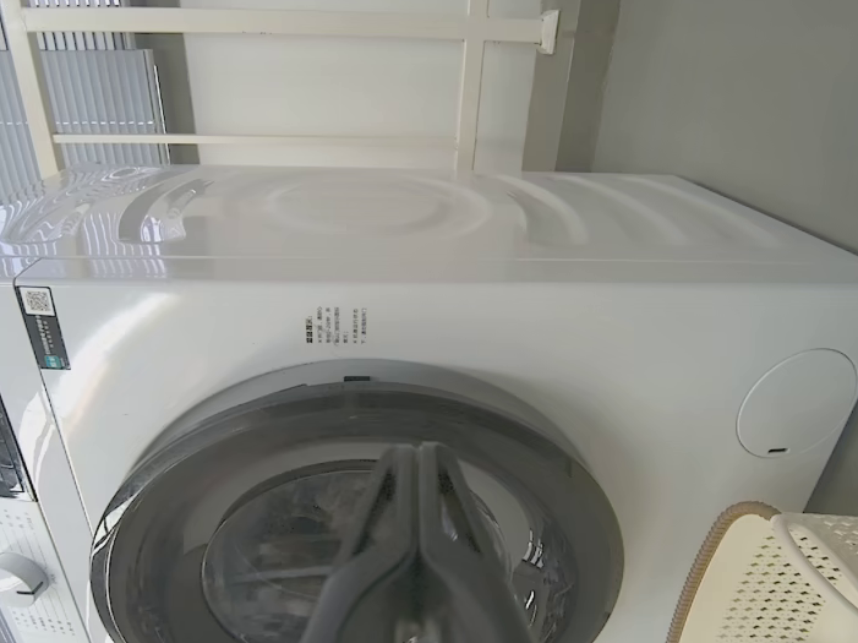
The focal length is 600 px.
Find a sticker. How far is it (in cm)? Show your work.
Position in the image: (37, 306)
Edges: (32, 287), (54, 369)
Size in pixels = sqrt((54 - 32)^2 + (369 - 287)^2) = 85 px
Physical size ≈ 5.8 cm
Depth = focal length * physical size / size in pixels = 600 * 5.8 / 85 = 40.9 cm
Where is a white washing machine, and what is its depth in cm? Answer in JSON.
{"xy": [179, 333], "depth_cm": 41.3}
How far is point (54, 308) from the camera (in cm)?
39.5
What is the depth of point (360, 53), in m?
1.036
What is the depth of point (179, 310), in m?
0.406
